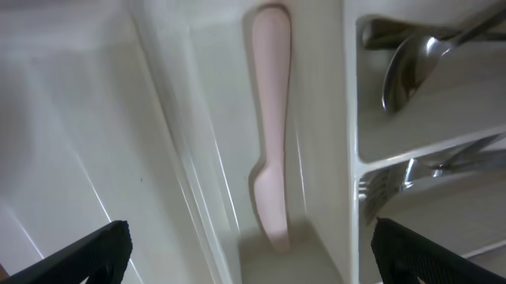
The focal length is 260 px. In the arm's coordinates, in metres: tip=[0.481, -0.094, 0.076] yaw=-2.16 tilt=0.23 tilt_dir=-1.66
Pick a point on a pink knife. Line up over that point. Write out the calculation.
Pink knife: at (269, 118)
Spot straight below the gripper: (227, 152)
Gap right in the image ~ 0.027 m
Gap up in the image ~ 0.023 m
Image right, in the arm's axes = (cos(yaw), sin(yaw)) = (cos(-2.16), sin(-2.16)) = (-0.556, -0.831)
Image up, in the arm's axes = (-sin(yaw), cos(yaw)) = (0.831, -0.556)
Move = gap right * image right + gap up * image up = 0.027 * (-0.556, -0.831) + 0.023 * (0.831, -0.556) = (0.004, -0.035) m
Target = tip + move = (0.481, -0.094) + (0.004, -0.035) = (0.485, -0.129) m
Length of the move = sqrt(0.004**2 + (-0.035)**2) = 0.035 m
Lined up before moving (within 0.02 m)? 0.035 >= 0.02, so no
